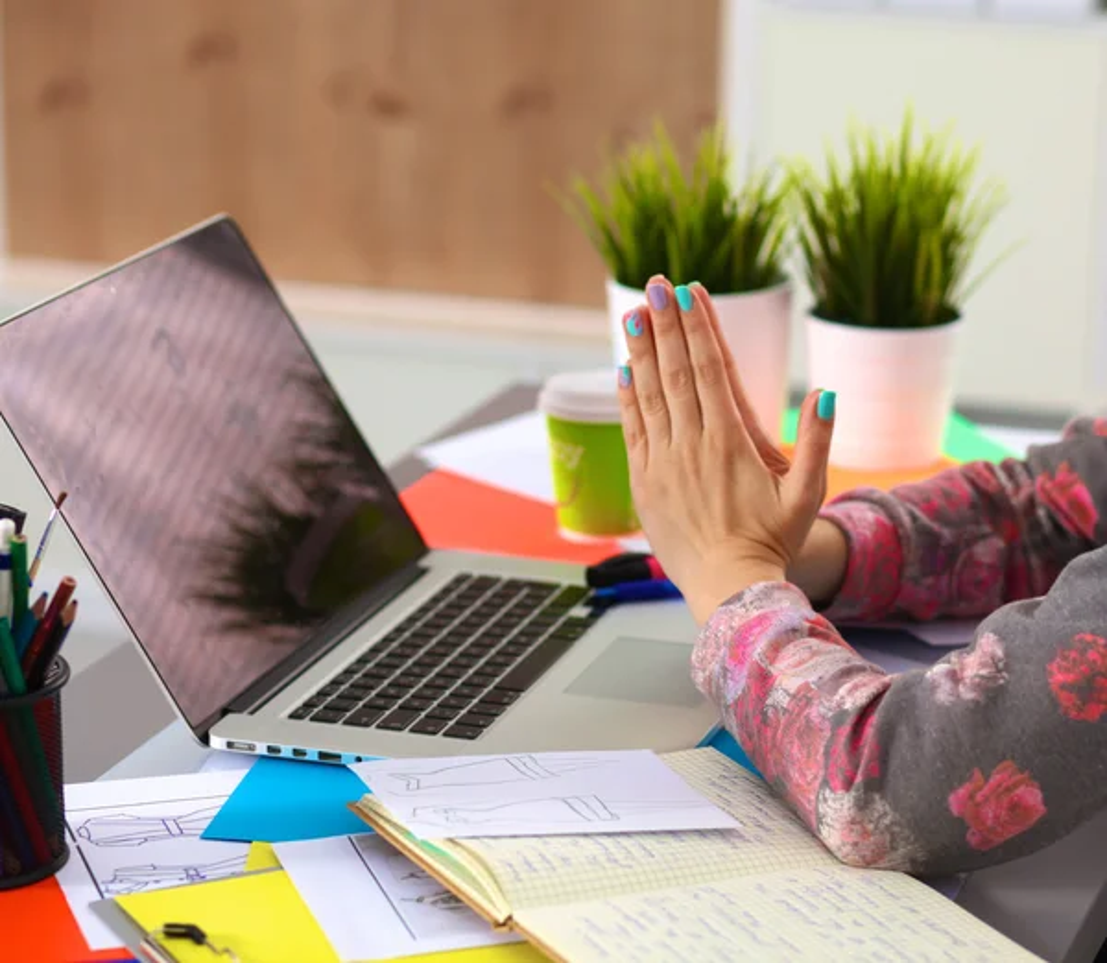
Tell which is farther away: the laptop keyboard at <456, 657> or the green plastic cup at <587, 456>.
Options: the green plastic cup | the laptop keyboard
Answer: the green plastic cup
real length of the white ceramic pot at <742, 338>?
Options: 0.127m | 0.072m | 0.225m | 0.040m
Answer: 0.127m
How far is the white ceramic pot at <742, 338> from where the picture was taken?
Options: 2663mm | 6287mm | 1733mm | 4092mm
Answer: 1733mm
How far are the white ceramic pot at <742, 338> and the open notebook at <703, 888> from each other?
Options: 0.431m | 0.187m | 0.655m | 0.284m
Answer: 0.655m
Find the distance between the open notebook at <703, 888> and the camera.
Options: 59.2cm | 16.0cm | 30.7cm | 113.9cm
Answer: 113.9cm
